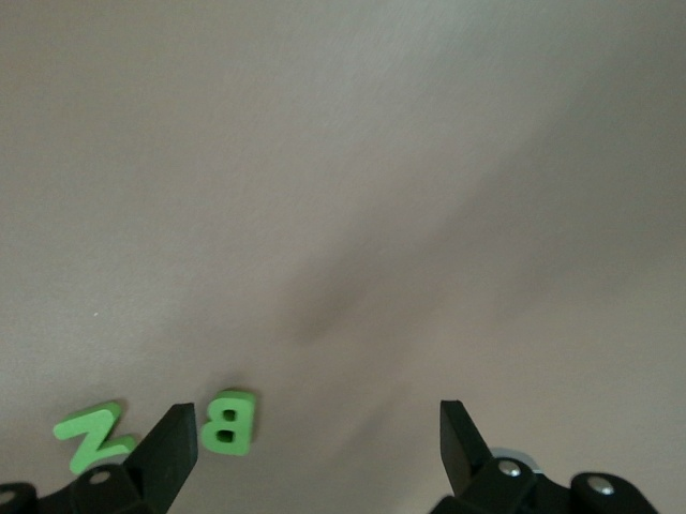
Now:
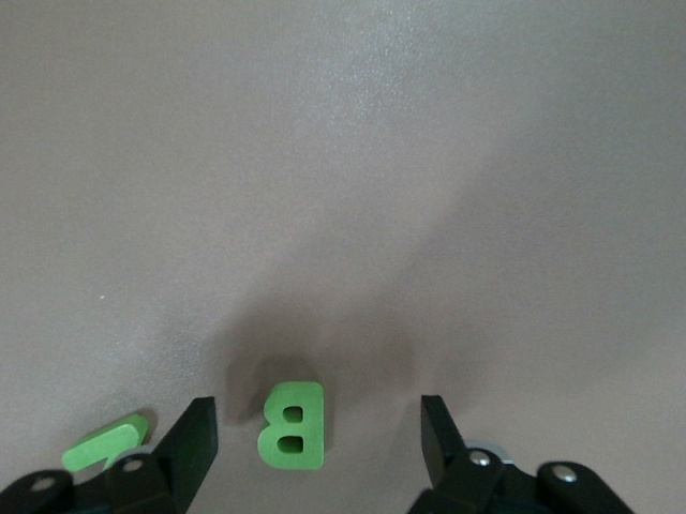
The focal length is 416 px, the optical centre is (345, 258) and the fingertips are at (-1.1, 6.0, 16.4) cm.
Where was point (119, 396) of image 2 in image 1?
[101, 387]
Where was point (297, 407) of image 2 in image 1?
[233, 410]
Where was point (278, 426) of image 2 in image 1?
[217, 422]
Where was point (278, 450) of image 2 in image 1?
[215, 439]
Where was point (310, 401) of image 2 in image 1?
[243, 407]
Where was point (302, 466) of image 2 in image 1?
[232, 452]
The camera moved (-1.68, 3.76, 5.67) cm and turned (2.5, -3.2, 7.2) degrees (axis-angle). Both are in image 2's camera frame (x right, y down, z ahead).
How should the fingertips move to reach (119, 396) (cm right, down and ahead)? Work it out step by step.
In image 1: (101, 387)
Lens distortion: small
With the camera's turn undone = (101, 387) rotated by (-2.5, 3.2, -7.2) degrees = (146, 431)
Disparity in y = 431 - 396 = 35 px
Pixels from centre = 431 - 258 = 173 px
Depth = (focal length * move down - pixels from centre * move ahead) / disparity = (416 * 3.76 - 173 * 5.67) / 35 = (1564.16 - 980.91) / 35 = 583.25 / 35 = 16.7 cm
Right of the camera = (x - centre x) * depth / focal length = (119 - 345) * 16.7 / 416 = -9.1 cm
Down from the camera = (y - centre y) * depth / focal length = (396 - 258) * 16.7 / 416 = 5.5 cm
Offset = (right, down, depth) - fingertips = (-9.1, 5.5, 16.7) - (-1.1, 6.0, 16.4) = (-8.0, -0.5, 0.3) cm
Would closing now pinch that exact spot? no
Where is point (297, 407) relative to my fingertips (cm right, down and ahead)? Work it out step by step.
In image 1: (233, 410)
Lens distortion: small
With the camera's turn undone = (233, 410) rotated by (-2.5, 3.2, -7.2) degrees = (277, 440)
Disparity in y = 440 - 407 = 33 px
Pixels from centre = 440 - 258 = 182 px
Depth = (focal length * move down - pixels from centre * move ahead) / disparity = (416 * 3.76 - 182 * 5.67) / 33 = (1564.16 - 1031.94) / 33 = 532.22 / 33 = 16.1 cm
Right of the camera = (x - centre x) * depth / focal length = (297 - 345) * 16.1 / 416 = -1.9 cm
Down from the camera = (y - centre y) * depth / focal length = (407 - 258) * 16.1 / 416 = 5.8 cm
Offset = (right, down, depth) - fingertips = (-1.9, 5.8, 16.1) - (-1.1, 6.0, 16.4) = (-0.8, -0.2, -0.3) cm
Would closing now pinch that exact spot? yes
